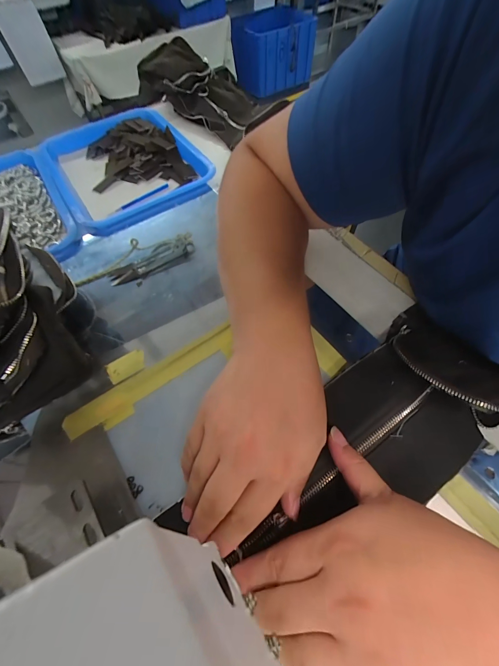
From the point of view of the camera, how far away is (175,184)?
1.513 feet

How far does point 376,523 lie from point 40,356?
11.57 inches

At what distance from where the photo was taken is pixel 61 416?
0.875 ft

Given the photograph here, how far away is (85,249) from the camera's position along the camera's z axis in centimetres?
37.0

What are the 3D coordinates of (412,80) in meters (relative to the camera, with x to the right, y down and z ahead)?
(0.100, -0.154, 0.169)

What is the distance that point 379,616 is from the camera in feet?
0.477

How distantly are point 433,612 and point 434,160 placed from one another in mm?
262

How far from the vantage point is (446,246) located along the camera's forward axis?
227 mm

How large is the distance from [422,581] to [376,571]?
2.3 centimetres

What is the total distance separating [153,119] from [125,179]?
165mm

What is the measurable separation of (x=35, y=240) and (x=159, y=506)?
0.397 m

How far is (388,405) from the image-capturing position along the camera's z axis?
0.253 m

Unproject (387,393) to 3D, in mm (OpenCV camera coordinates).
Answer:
(129, 56, 257)

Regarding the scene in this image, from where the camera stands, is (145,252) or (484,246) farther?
(145,252)

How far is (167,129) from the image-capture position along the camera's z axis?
1.644 ft

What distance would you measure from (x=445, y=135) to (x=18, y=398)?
0.377 metres

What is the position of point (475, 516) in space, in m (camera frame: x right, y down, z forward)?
(0.177, 0.144, 0.217)

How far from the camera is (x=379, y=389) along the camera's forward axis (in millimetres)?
260

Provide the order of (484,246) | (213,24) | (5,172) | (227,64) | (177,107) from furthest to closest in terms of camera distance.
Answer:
(227,64) → (213,24) → (177,107) → (5,172) → (484,246)

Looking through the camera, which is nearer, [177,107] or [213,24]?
[177,107]

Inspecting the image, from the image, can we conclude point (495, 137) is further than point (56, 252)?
No

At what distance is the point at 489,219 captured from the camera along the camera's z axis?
19.4cm

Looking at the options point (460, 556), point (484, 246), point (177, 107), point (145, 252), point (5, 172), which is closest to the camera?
point (460, 556)
